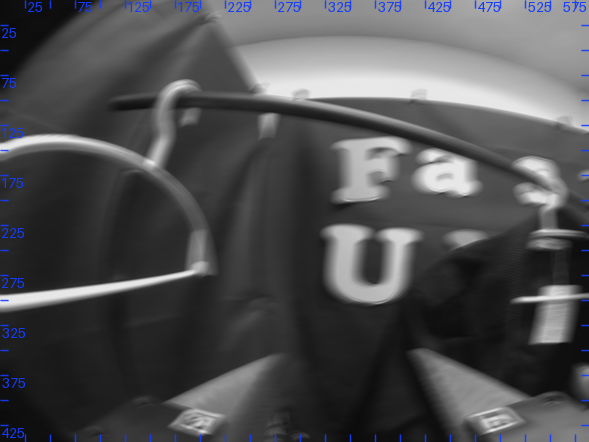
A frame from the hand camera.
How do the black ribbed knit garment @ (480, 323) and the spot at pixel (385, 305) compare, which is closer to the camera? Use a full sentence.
Between the black ribbed knit garment @ (480, 323) and the spot at pixel (385, 305), the one more in the foreground is the black ribbed knit garment @ (480, 323).

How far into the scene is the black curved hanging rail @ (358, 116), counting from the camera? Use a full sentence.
The camera is separated from the black curved hanging rail @ (358, 116) by 8.3 inches.

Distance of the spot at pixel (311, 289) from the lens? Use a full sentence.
In this image, the depth of the spot at pixel (311, 289) is roughly 37.1 inches.

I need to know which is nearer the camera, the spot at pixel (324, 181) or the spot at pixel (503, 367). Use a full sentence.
Looking at the spot at pixel (324, 181) and the spot at pixel (503, 367), what sits nearer the lens is the spot at pixel (503, 367).

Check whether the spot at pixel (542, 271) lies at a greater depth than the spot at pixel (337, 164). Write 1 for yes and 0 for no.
0

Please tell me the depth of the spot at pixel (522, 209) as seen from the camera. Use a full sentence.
From where the picture was taken, the spot at pixel (522, 209) is about 25.6 inches away.

